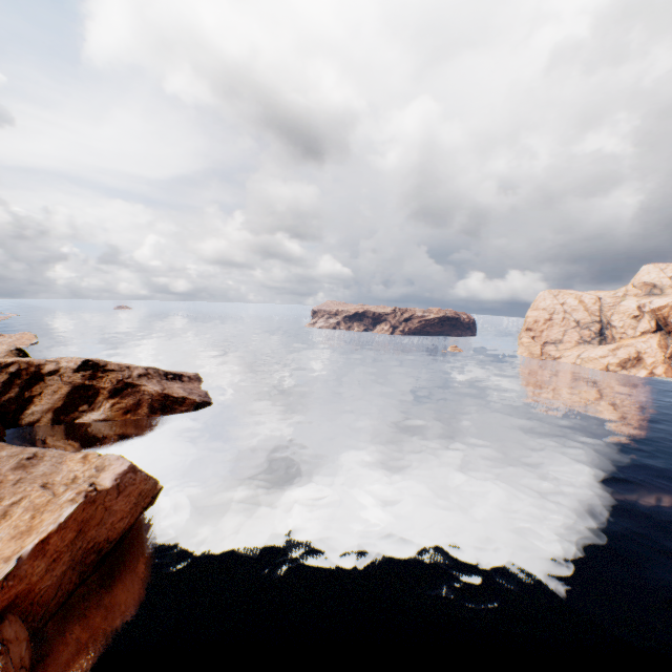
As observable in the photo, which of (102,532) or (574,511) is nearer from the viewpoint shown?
(102,532)

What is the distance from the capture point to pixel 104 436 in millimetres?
50531

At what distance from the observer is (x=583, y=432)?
60625 millimetres

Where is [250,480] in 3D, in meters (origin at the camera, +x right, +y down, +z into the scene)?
(-10.39, 17.54, 40.81)

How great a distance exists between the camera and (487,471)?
149 feet

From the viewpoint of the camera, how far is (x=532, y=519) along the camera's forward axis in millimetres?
36062

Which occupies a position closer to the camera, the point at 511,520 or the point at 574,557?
the point at 574,557

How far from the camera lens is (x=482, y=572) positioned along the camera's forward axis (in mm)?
28781

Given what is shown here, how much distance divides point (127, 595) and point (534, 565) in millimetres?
33614

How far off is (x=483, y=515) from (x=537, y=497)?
884 cm

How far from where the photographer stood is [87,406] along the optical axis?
184 ft

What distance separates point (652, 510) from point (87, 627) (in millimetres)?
55352

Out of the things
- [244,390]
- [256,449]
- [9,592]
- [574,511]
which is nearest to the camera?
[9,592]

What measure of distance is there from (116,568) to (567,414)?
257 ft

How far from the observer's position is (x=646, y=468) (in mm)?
48156

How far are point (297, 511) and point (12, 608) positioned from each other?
2187 cm

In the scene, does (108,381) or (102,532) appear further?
(108,381)

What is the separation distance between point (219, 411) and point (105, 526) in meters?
36.1

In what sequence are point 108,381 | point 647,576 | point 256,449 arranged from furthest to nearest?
1. point 108,381
2. point 256,449
3. point 647,576

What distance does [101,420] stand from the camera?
55.5m

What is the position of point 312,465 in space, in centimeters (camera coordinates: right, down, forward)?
(-315, 1731, 4484)

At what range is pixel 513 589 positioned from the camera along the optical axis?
2728cm

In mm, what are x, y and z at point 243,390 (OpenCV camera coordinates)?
(-20967, 12201, 75812)
